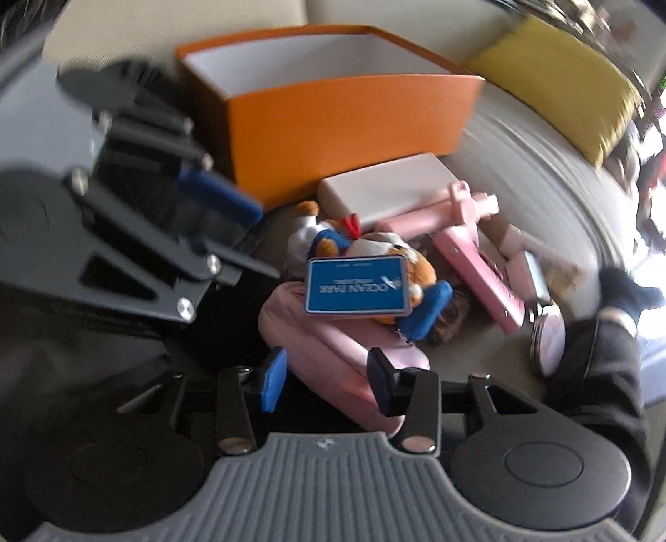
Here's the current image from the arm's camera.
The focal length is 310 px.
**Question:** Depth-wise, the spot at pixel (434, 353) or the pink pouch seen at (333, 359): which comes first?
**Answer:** Going with the pink pouch seen at (333, 359).

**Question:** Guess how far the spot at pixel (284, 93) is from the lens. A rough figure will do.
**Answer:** I'd estimate 7 inches.

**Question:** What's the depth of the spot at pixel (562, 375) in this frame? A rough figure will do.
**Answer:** 9 inches from the camera.

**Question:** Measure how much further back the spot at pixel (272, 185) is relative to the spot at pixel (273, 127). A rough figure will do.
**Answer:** Looks like 2 inches.

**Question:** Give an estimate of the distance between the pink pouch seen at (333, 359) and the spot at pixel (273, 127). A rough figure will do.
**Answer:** Looks like 6 inches.

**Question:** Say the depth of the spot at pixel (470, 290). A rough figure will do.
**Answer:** Around 10 inches.

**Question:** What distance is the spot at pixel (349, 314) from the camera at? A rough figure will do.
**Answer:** Estimated at 7 inches.

